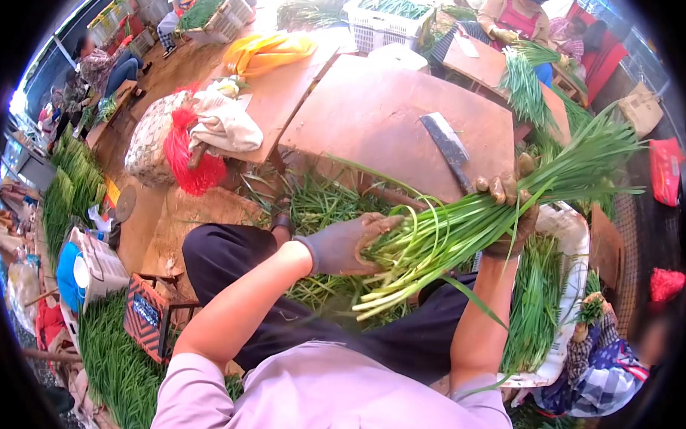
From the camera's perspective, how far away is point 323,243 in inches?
12.50

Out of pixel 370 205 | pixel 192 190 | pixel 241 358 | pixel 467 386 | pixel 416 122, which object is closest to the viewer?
pixel 467 386

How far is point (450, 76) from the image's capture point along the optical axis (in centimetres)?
106.3

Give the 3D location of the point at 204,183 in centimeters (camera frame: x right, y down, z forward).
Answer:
(-49.6, -11.0, 71.2)

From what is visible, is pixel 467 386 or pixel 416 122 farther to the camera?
pixel 416 122

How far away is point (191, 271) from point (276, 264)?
0.246 metres

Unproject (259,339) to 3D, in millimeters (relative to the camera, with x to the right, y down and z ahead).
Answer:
(-181, 268, 418)

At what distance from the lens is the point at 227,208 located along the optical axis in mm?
940

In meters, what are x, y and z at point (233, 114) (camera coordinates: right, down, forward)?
(-0.305, -0.278, 0.543)

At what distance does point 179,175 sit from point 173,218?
0.452 metres

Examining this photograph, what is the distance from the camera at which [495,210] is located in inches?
9.95

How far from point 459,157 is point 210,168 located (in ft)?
2.560

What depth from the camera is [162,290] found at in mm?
809

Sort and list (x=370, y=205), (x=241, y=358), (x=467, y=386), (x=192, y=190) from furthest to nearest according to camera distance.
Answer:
1. (x=370, y=205)
2. (x=192, y=190)
3. (x=241, y=358)
4. (x=467, y=386)

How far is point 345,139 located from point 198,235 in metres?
0.413

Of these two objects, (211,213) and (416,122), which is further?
(211,213)

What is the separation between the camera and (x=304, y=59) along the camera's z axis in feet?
2.177

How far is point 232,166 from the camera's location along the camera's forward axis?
98.6 centimetres

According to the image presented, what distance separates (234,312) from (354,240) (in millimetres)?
198

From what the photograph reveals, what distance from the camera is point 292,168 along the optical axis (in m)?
0.994

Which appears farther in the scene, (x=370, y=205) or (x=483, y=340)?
(x=370, y=205)

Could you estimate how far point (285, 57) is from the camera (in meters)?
0.620

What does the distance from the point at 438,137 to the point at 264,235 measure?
0.552m
